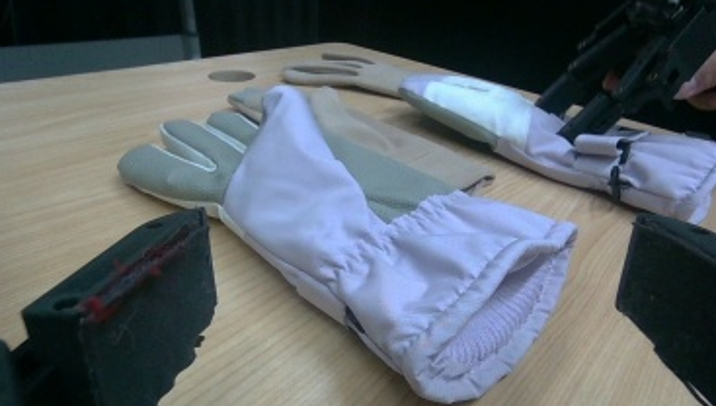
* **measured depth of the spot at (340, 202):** 18.8 cm
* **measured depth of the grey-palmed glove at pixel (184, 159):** 24.8 cm
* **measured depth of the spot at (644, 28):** 29.2 cm
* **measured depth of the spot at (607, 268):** 21.4 cm
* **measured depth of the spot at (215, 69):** 50.0 cm
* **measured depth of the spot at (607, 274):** 21.0 cm
